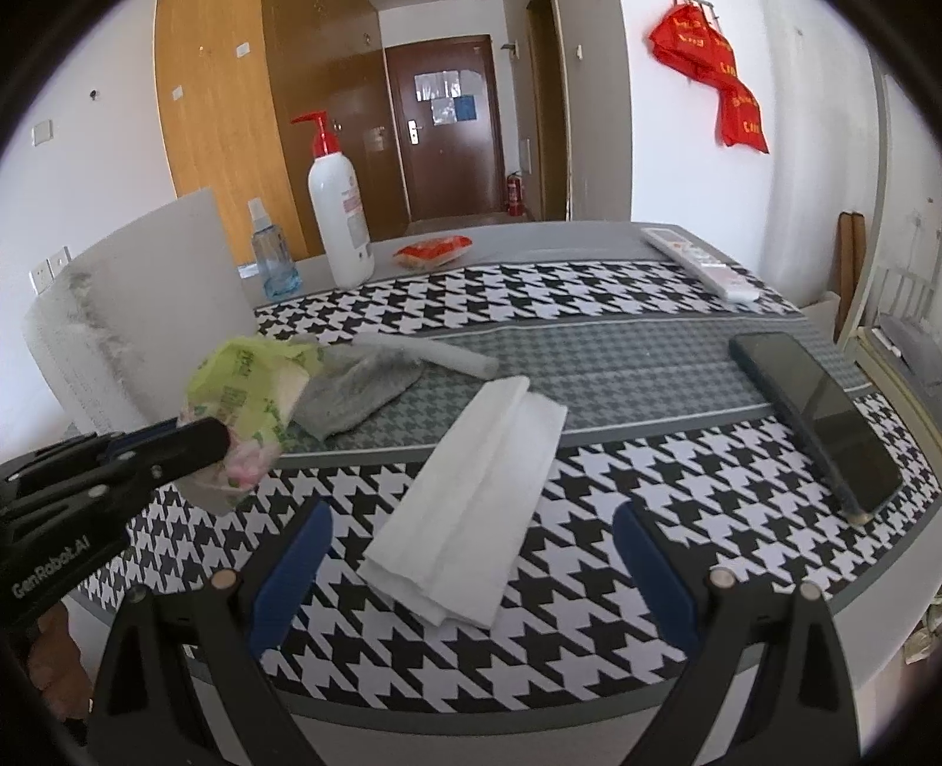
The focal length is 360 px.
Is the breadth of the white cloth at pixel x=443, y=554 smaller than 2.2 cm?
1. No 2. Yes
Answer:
1
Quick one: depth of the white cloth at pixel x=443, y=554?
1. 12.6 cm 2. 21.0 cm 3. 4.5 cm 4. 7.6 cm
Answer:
1
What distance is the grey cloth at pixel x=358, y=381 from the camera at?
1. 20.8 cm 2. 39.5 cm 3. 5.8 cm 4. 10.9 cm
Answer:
1
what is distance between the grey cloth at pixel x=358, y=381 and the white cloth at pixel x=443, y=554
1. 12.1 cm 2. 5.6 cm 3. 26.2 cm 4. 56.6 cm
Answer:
1
